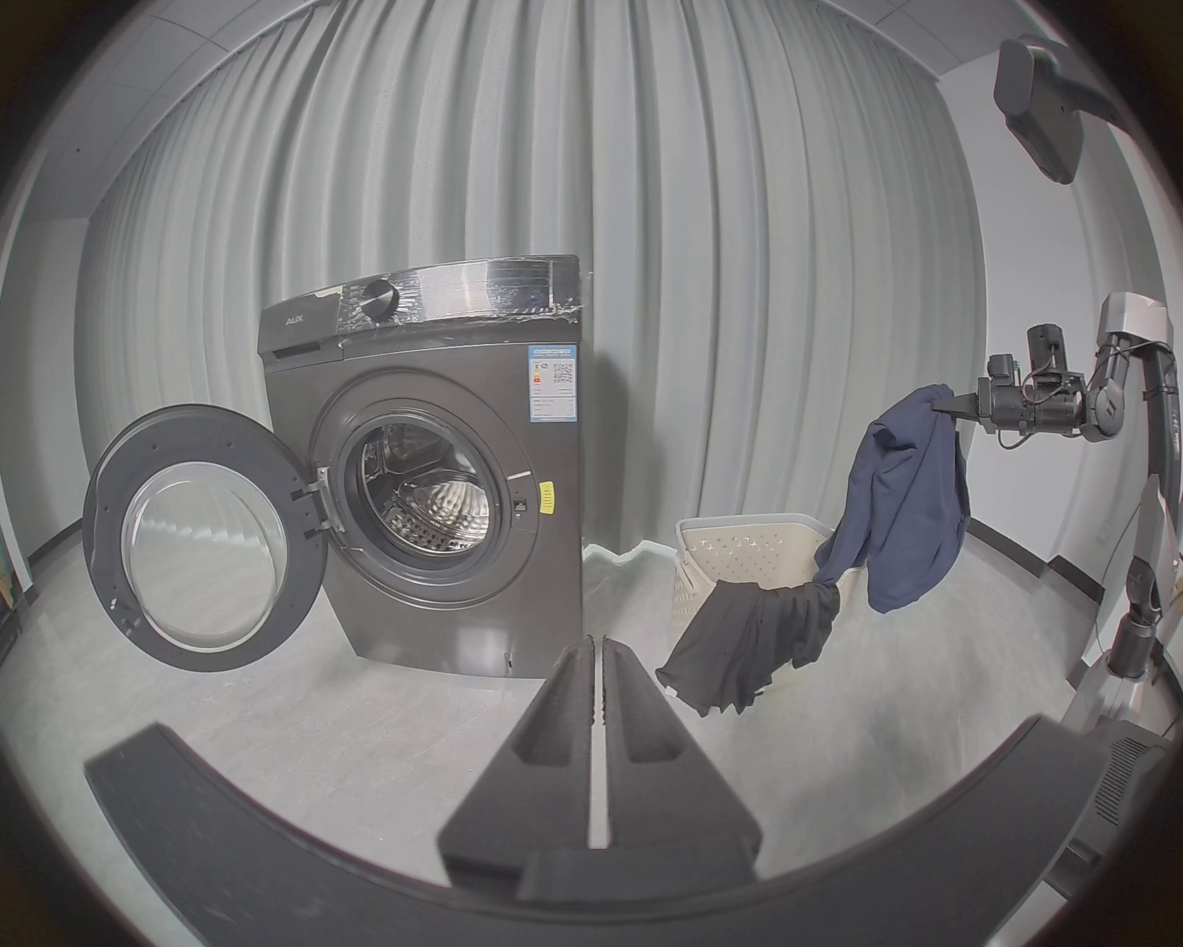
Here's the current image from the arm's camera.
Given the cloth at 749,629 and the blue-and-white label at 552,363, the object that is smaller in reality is the blue-and-white label.
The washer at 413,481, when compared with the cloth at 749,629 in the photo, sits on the left.
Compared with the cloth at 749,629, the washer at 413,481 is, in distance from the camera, farther.
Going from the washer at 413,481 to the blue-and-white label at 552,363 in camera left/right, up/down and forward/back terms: 44.0 cm right, 18.1 cm up and 38.0 cm back.
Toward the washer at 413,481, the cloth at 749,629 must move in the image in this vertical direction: up.
